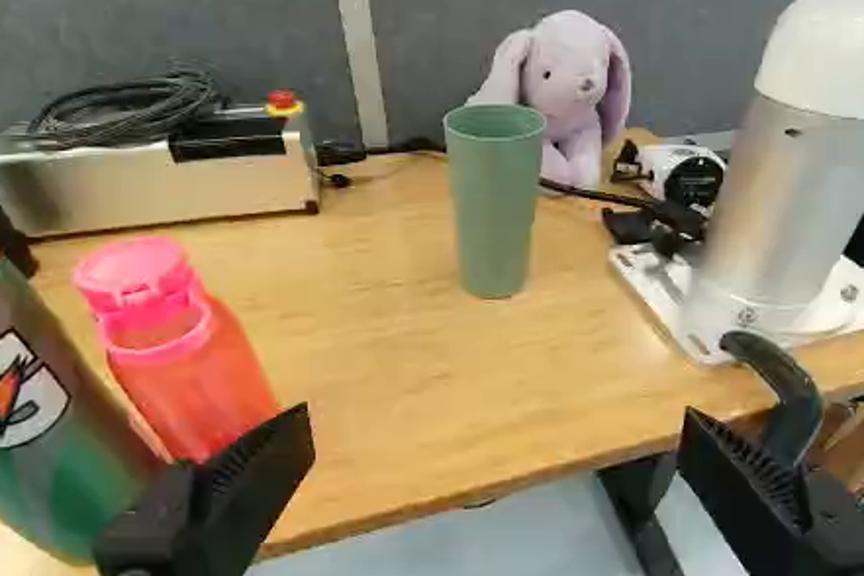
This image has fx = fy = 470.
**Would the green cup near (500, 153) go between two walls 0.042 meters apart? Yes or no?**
no

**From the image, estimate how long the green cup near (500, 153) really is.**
0.18 meters

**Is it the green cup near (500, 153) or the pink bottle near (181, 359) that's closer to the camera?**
the pink bottle

